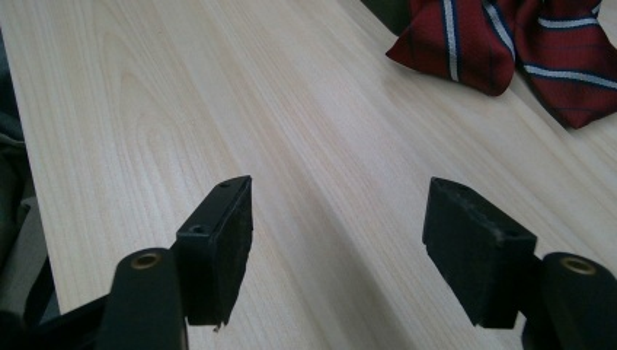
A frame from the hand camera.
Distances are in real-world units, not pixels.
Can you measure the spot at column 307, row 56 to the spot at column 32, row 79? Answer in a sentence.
That's roughly 18.6 centimetres.
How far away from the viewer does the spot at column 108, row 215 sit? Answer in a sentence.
The camera is 16.9 centimetres from the spot at column 108, row 215.
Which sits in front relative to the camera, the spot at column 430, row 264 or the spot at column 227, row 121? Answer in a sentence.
Pretty sure it's the spot at column 430, row 264.
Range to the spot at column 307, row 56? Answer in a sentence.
That's 19.8 centimetres.
